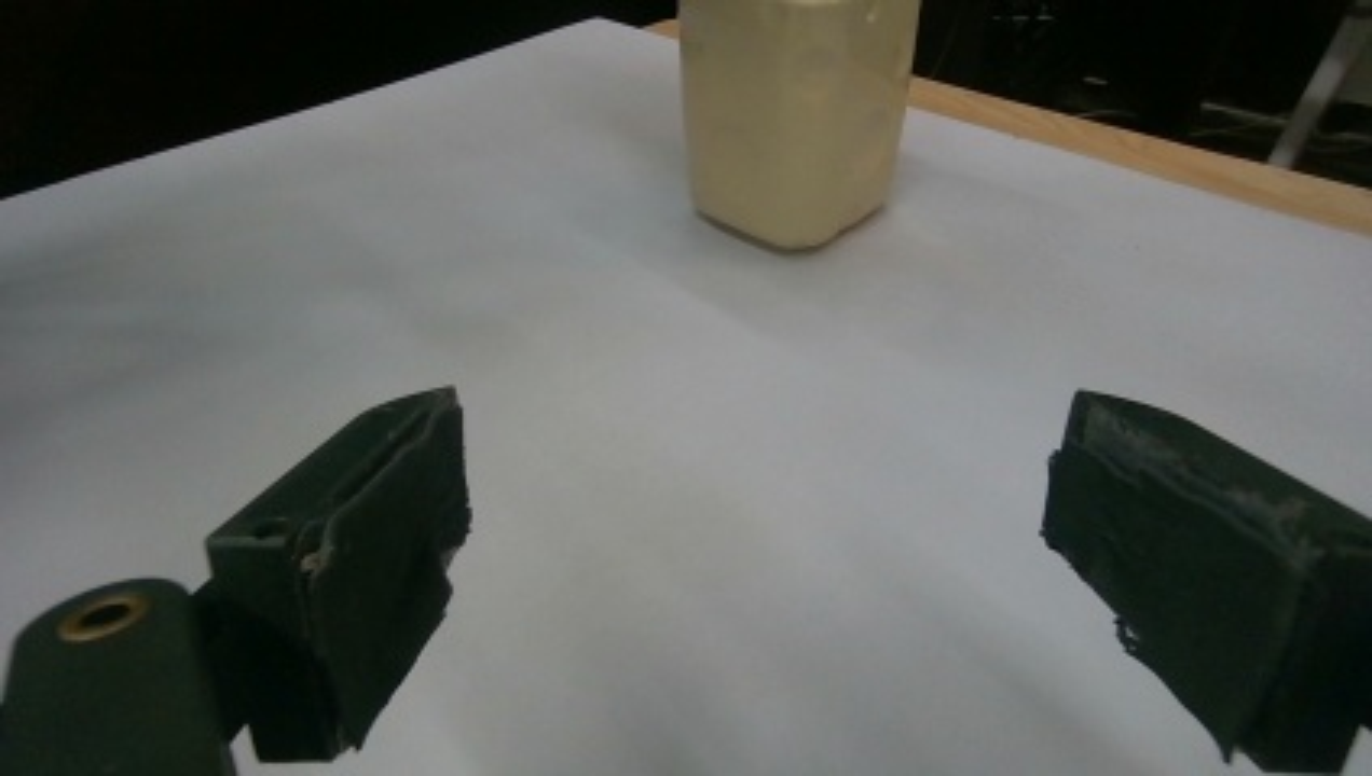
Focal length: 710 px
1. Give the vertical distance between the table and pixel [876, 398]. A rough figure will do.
0.00m
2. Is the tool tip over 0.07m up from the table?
yep
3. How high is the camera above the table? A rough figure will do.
0.18m
